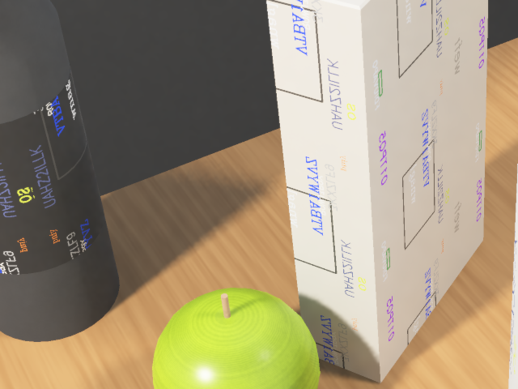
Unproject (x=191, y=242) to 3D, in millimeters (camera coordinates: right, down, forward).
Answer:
(-31, 22, 583)

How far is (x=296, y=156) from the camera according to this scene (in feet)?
1.49

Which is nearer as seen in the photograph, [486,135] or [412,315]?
[412,315]

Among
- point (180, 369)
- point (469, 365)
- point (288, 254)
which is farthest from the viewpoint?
point (288, 254)

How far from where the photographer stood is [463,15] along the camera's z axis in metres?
0.47

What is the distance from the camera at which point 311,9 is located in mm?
407

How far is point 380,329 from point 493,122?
0.592ft

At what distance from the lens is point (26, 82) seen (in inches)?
18.34

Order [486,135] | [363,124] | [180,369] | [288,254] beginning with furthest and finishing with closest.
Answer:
1. [486,135]
2. [288,254]
3. [180,369]
4. [363,124]

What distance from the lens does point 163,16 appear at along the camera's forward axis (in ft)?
3.11

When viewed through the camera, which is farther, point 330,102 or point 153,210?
point 153,210

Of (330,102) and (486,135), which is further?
(486,135)

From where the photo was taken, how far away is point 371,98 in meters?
0.42

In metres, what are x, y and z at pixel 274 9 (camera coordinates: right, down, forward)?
(0.005, -0.061, 0.416)

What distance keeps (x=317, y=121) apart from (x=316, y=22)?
0.04 meters

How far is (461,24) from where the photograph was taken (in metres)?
0.47

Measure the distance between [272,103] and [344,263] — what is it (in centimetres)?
57.8

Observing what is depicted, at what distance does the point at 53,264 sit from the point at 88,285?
0.02 meters

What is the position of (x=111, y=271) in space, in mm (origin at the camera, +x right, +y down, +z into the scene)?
(-64, 34, 551)

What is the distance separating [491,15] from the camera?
110.1 centimetres

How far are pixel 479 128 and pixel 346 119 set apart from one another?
0.11m

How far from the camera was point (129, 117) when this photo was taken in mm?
986

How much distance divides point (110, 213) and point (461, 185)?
17.6 cm
